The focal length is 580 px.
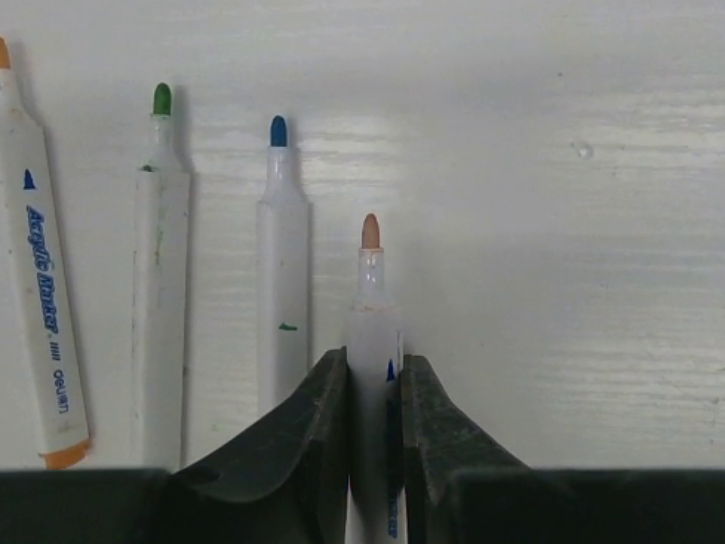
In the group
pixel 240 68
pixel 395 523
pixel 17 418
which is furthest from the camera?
pixel 17 418

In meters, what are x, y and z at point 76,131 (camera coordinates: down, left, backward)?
(-0.035, 0.072, -0.152)

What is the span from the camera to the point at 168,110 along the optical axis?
0.474 feet

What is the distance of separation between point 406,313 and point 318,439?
0.065 meters

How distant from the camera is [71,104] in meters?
0.151

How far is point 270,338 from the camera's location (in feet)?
0.493

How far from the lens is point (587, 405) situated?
147 mm

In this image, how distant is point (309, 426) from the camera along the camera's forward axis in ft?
0.311

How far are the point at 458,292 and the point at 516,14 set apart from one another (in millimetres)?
66

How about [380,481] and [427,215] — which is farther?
[427,215]

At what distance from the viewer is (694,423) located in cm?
14.4

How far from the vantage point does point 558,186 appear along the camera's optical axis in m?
0.138

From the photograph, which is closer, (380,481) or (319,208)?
(380,481)

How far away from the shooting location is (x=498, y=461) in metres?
0.077

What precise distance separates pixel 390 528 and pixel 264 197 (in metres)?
0.083

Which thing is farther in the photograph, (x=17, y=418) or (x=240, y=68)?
(x=17, y=418)

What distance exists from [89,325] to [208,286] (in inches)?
1.43

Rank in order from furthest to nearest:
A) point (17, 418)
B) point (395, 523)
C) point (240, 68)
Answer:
1. point (17, 418)
2. point (240, 68)
3. point (395, 523)

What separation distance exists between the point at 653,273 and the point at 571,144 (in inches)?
1.49

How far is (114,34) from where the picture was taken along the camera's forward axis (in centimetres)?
14.6

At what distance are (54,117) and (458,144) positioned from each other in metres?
0.102

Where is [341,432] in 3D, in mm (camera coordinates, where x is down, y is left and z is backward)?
(31, 4, -112)

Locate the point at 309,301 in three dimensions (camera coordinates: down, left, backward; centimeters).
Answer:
(0.8, 1.4, -15.2)
